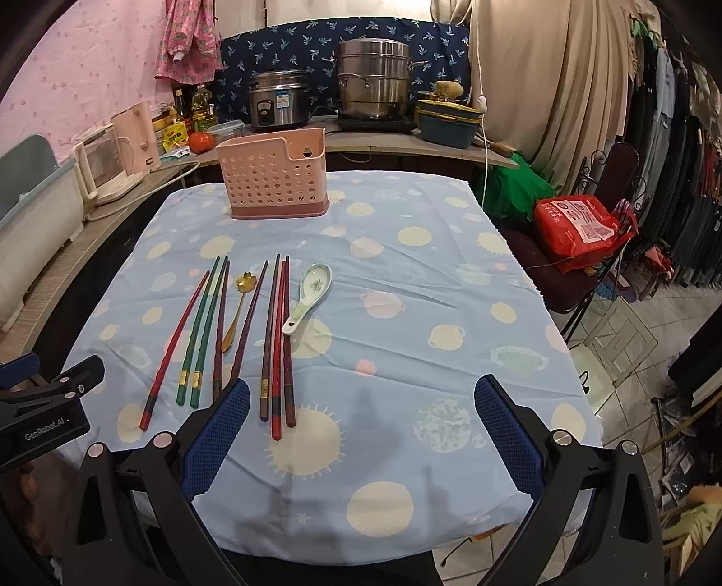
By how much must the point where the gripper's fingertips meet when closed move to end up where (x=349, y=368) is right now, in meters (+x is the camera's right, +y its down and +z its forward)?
(-0.014, 0.025, 0.130)

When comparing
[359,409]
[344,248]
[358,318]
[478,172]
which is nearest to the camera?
[359,409]

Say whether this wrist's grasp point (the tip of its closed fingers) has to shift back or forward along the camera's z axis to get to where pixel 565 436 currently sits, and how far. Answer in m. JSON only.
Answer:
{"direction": "back", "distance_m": 0.068}

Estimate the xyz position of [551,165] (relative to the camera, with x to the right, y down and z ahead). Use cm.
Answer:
(93.2, -68.3, 102.3)

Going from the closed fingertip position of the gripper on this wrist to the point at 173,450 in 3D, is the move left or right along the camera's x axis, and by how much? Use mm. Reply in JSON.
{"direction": "left", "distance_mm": 57}

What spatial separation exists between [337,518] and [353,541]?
0.023 m

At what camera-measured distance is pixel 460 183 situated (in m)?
0.609

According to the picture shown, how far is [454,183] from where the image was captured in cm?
59.7

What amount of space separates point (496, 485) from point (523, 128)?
54.40 inches

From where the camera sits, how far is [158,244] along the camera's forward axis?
424 mm

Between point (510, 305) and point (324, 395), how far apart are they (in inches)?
9.71

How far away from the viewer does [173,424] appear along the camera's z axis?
20.6 cm

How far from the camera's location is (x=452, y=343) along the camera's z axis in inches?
11.01

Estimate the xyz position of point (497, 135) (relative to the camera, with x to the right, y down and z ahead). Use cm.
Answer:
(61.6, -77.0, 100.9)

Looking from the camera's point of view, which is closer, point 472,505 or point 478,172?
point 472,505

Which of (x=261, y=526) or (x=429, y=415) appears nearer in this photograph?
(x=261, y=526)

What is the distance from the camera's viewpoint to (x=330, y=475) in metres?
0.189

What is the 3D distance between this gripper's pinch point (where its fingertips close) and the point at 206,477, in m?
0.083

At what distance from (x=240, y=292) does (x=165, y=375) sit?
0.464 feet

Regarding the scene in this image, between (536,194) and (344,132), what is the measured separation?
2.523 feet

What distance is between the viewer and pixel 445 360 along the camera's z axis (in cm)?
26.5

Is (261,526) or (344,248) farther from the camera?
(344,248)

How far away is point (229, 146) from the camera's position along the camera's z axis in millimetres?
368

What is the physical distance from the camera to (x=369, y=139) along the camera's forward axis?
77.9 centimetres

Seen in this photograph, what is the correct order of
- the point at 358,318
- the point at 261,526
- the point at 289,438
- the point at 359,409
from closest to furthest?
the point at 261,526, the point at 289,438, the point at 359,409, the point at 358,318

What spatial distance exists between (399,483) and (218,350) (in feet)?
0.716

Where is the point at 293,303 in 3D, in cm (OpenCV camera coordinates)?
(-8.1, 0.0, 31.9)
